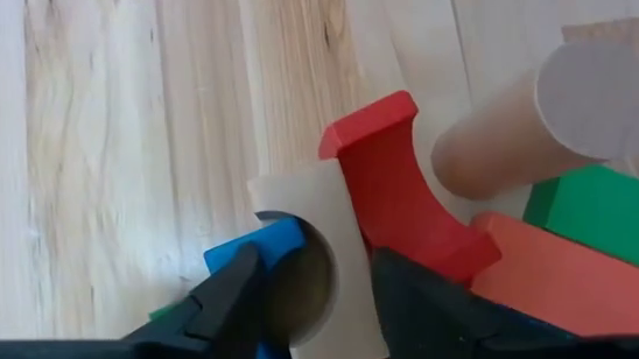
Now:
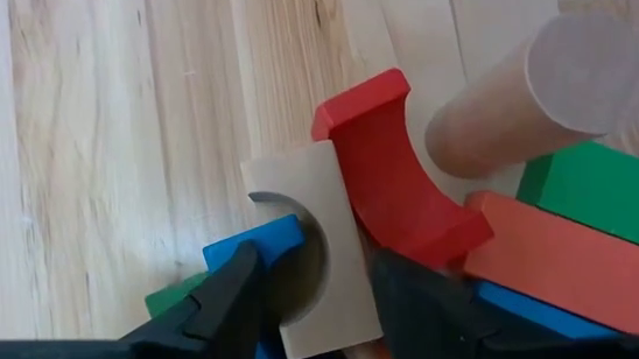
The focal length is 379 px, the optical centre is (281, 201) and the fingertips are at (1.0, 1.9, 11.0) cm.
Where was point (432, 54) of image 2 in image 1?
[439, 76]
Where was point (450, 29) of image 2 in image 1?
[457, 53]
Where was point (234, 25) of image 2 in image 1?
[245, 44]
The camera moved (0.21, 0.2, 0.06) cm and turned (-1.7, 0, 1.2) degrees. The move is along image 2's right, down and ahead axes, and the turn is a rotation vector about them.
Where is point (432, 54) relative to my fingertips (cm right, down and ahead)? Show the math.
Match in image 1: (439, 76)
Lens distortion: small
With the camera's turn undone = (439, 76) rotated by (1.7, 0, -1.2) degrees = (438, 60)
Shift in x = 438 - 432 = 6 px, too small to triangulate
Depth: about 12.4 cm
Right of the camera = (x - centre x) * depth / focal length = (432 - 281) * 12.4 / 379 = 4.9 cm
Down from the camera = (y - centre y) * depth / focal length = (54 - 201) * 12.4 / 379 = -4.8 cm
From the fingertips = (right, down, depth) - fingertips = (4.9, -4.8, 12.4) - (1.0, 1.9, 11.0) = (3.9, -6.7, 1.4) cm
Is that point where the fingertips would close? no
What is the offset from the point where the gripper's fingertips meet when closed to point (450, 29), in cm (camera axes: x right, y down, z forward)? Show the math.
Match in image 1: (457, 53)
Lens distortion: small
With the camera's turn undone = (457, 53) rotated by (1.7, 0, -1.2) degrees = (456, 36)
Shift in y = 36 - 29 = 7 px, too small to triangulate
Depth: about 12.4 cm
Right of the camera = (x - centre x) * depth / focal length = (450 - 281) * 12.4 / 379 = 5.5 cm
Down from the camera = (y - centre y) * depth / focal length = (29 - 201) * 12.4 / 379 = -5.6 cm
From the fingertips = (right, down, depth) - fingertips = (5.5, -5.6, 12.4) - (1.0, 1.9, 11.0) = (4.5, -7.5, 1.4) cm
Is that point where the fingertips would close? no
